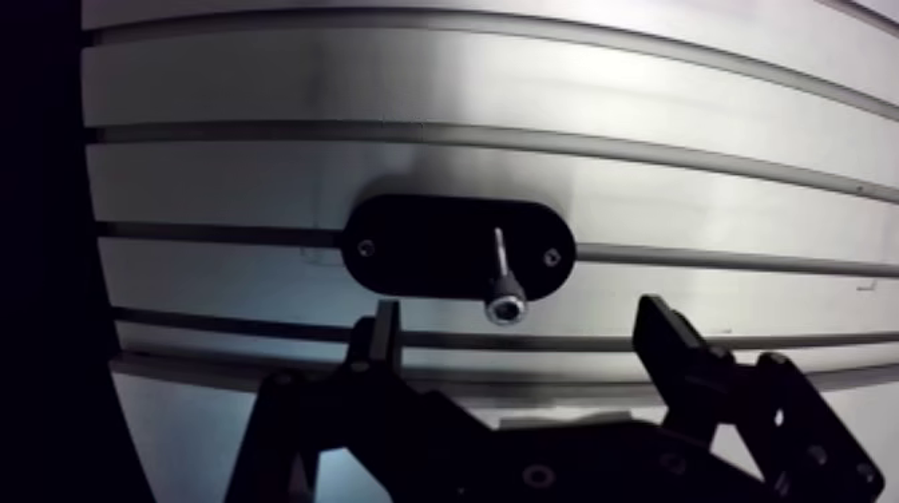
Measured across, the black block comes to 0.04 meters.
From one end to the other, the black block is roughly 0.11 meters.
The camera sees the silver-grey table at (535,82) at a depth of 0.21 meters.
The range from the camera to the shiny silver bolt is 0.19 meters.
